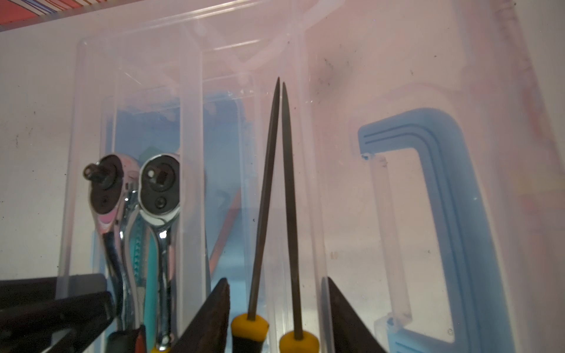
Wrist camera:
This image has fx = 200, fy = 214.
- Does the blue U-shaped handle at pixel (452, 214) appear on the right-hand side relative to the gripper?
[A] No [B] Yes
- B
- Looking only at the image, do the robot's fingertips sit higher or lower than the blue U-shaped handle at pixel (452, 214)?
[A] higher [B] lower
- B
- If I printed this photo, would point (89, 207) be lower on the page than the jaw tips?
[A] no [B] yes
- A
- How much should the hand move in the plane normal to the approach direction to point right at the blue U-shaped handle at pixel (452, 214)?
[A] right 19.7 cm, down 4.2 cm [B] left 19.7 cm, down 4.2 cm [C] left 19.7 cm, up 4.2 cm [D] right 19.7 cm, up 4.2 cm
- A
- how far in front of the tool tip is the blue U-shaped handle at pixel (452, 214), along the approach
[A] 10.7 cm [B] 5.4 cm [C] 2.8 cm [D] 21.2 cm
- A
